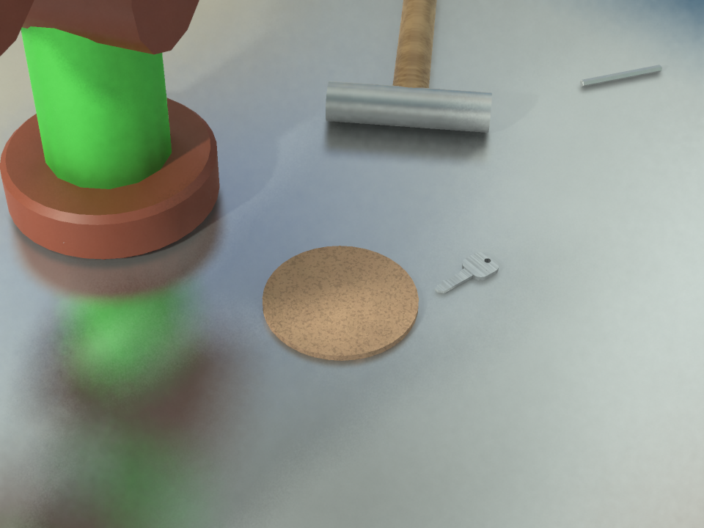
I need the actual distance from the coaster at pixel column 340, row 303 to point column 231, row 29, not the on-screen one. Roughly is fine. about 304 millimetres
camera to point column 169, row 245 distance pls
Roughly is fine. about 769 millimetres
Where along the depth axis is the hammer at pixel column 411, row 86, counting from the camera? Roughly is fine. about 851 millimetres
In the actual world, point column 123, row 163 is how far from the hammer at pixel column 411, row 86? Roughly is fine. about 213 millimetres
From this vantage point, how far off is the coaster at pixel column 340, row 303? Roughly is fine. about 729 millimetres
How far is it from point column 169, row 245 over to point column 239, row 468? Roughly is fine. about 177 millimetres
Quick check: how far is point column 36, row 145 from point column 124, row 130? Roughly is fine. about 83 millimetres
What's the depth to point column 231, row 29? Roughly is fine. about 945 millimetres
